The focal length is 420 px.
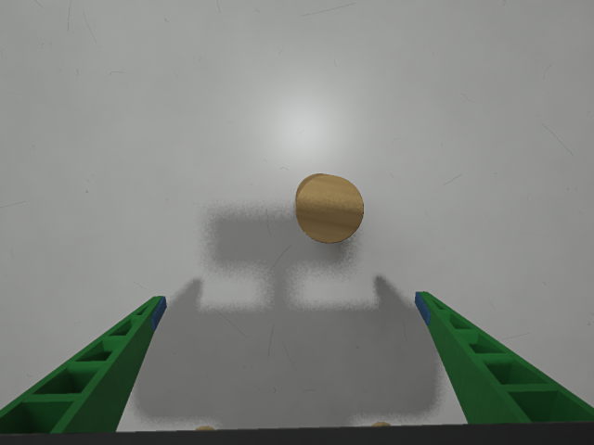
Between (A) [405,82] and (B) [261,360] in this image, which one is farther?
(B) [261,360]

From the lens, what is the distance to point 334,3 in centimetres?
25.5

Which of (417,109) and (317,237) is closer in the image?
(317,237)

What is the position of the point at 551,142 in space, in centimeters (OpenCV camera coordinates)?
(16.1, -5.1, 26.6)

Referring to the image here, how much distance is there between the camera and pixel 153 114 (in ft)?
0.86

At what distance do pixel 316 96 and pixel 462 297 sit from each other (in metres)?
0.16

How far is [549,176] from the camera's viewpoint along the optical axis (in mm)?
269

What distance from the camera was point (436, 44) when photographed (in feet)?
0.85

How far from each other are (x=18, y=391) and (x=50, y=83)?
0.21m

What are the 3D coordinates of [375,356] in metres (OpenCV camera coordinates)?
(0.053, 0.090, 0.284)

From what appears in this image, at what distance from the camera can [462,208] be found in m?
0.27

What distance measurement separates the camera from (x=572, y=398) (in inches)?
4.00

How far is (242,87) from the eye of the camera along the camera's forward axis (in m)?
0.26

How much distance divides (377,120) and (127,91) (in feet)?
0.51

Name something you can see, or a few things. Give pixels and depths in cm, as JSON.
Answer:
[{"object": "cylinder", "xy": [329, 208], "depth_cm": 18.9}]

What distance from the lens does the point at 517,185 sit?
270mm

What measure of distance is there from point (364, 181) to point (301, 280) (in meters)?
0.08

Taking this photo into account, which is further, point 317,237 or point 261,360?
point 261,360
